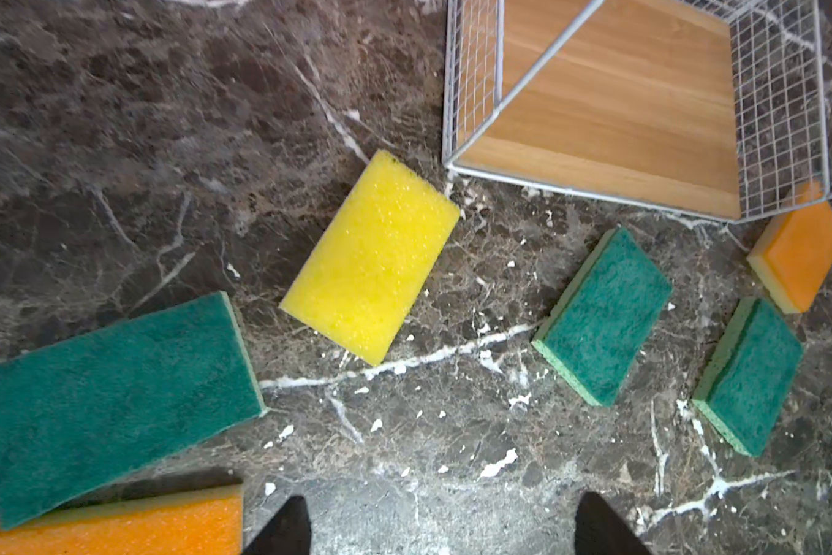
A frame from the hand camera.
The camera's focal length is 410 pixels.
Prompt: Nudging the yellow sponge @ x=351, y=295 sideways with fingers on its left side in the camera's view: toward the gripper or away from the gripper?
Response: toward the gripper

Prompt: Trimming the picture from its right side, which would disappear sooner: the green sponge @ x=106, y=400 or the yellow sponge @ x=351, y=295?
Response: the yellow sponge

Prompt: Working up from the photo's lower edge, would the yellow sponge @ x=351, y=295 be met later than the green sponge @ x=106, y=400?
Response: yes

